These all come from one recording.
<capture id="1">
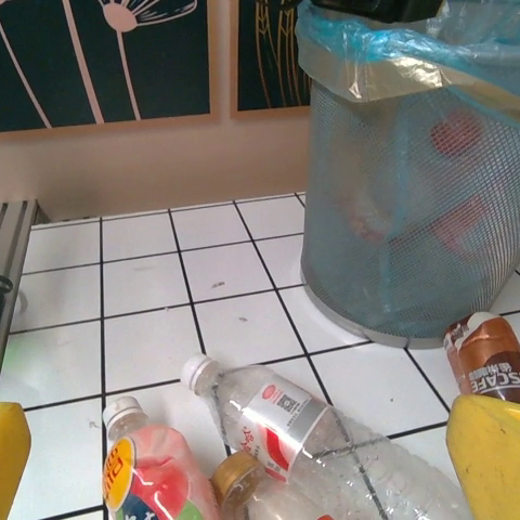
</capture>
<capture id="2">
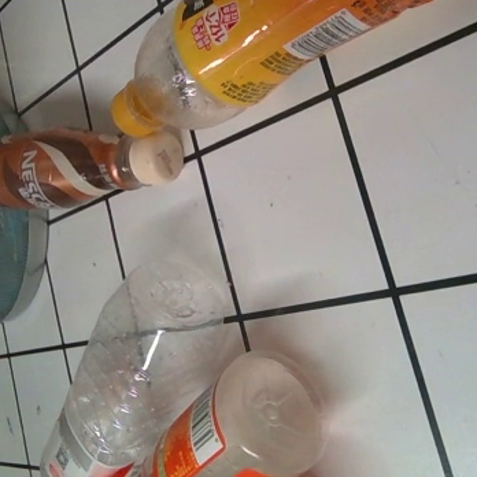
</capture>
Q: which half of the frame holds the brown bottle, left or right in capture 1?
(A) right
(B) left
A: A
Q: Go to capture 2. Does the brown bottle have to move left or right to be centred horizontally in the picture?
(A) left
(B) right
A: B
